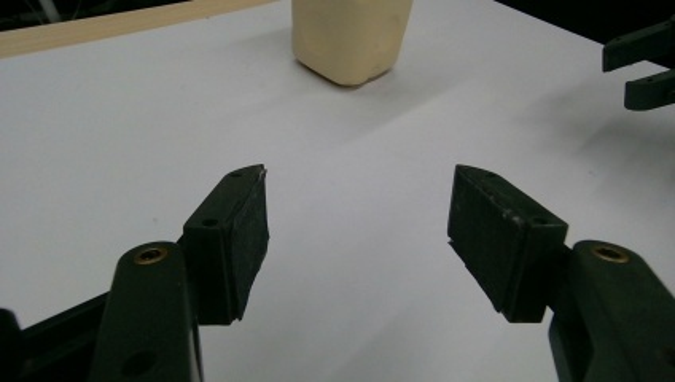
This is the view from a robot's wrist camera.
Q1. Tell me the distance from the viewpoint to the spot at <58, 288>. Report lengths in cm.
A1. 16.5 cm or so.

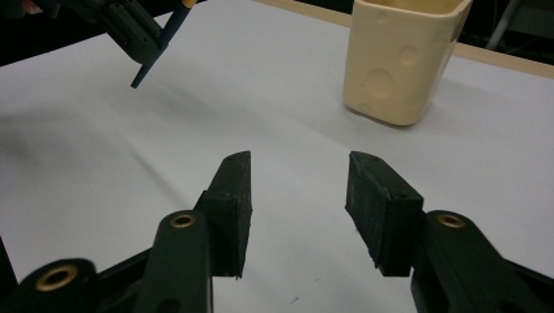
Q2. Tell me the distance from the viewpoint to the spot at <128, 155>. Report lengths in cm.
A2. 27.6 cm or so.

